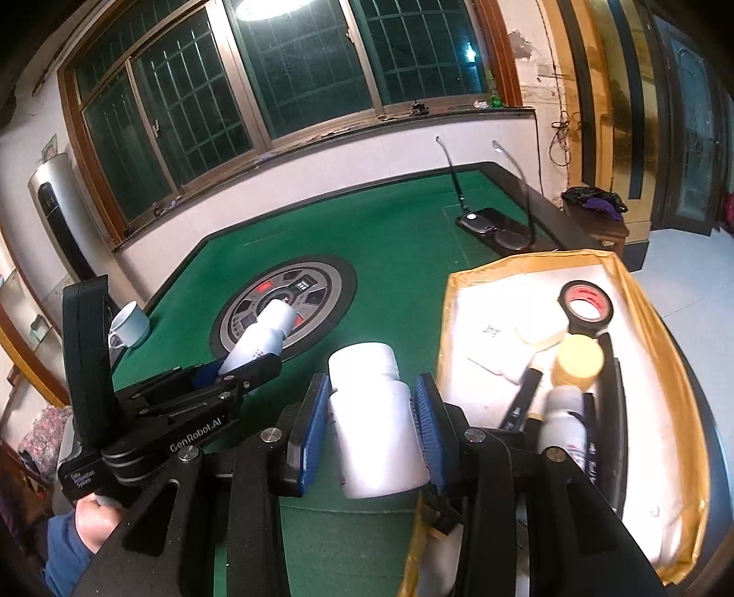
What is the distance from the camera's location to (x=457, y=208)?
0.46 m

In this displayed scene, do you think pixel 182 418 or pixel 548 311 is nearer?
pixel 182 418

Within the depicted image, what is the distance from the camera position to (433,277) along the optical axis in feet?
1.10

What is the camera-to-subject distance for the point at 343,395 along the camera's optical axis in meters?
0.11

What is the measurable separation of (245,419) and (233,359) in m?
0.09

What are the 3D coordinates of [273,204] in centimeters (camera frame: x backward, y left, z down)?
(-132.2, 48.9, -54.6)

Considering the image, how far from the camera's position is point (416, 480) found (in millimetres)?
88

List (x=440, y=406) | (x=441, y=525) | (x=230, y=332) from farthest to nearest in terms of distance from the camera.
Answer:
(x=230, y=332) > (x=441, y=525) > (x=440, y=406)

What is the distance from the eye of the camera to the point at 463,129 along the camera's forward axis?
1.09 metres

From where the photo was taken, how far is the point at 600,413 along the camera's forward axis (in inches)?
5.43

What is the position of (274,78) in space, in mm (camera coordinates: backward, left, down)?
(-1028, 487, -1201)

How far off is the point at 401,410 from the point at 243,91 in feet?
5.30

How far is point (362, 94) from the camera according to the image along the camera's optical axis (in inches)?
43.36

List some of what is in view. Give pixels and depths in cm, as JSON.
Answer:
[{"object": "yellow-edged tray", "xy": [447, 331], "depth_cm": 22.5}, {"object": "black tape roll", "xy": [586, 306], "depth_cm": 20.5}, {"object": "white mug", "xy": [131, 324], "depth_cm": 39.5}, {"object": "yellow-capped bottle", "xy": [577, 358], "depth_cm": 16.1}, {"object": "wide cap", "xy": [364, 366], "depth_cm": 11.6}]

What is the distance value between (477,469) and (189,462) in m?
0.08

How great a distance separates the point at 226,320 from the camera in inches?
15.16

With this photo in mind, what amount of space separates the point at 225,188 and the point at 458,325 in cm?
146.1

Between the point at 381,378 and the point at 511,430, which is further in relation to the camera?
the point at 511,430
